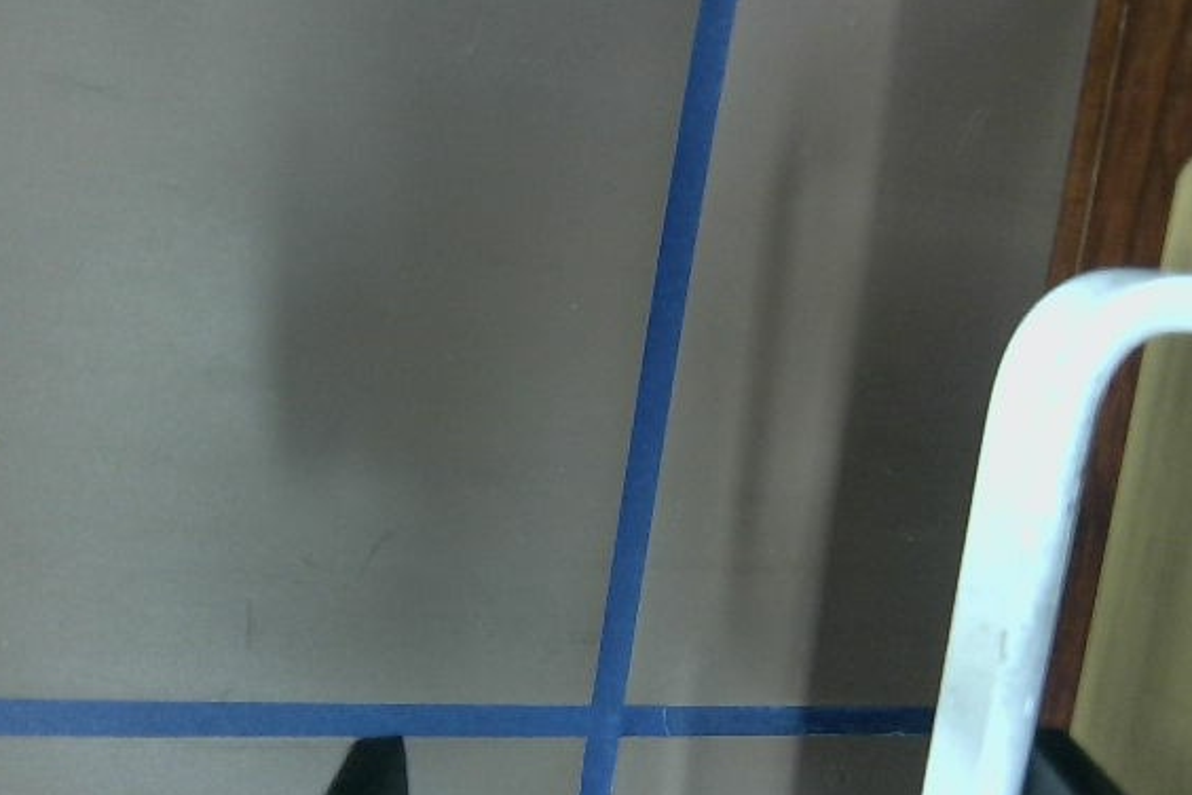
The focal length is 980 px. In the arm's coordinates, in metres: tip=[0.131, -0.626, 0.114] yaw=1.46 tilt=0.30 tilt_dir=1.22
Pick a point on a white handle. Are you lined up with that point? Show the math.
White handle: pixel (1009, 588)
Where the gripper would land: (546, 534)
Gap right in the image ≈ 0.035 m
Gap up in the image ≈ 0.034 m (measured parallel to the ground, though from here the point appears below the landing spot)
Image right, in the arm's axes = (cos(yaw), sin(yaw)) = (cos(1.46), sin(1.46)) = (0.111, 0.994)
Image up, in the arm's axes = (-sin(yaw), cos(yaw)) = (-0.994, 0.111)
Move = gap right · image right + gap up · image up = 0.035 · (0.111, 0.994) + 0.034 · (-0.994, 0.111) = (-0.030, 0.039) m
New position = tip + move = (0.131, -0.626) + (-0.030, 0.039) = (0.101, -0.587) m
Length of the move = √((-0.030)² + 0.039²) = 0.049 m
Lined up (within 0.02 m)? 0.049 ≥ 0.02, so no
